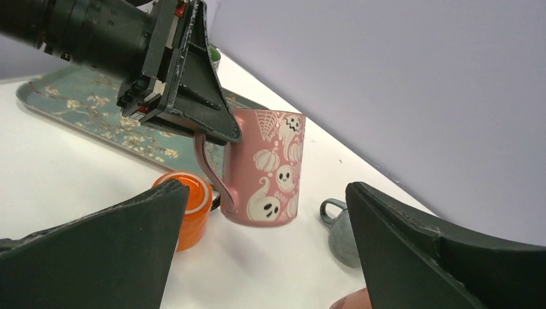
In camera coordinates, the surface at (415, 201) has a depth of 689 mm.
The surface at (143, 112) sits 209 mm from the camera.
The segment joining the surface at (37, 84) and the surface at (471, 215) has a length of 950 mm.
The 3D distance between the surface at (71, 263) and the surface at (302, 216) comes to 483 mm.
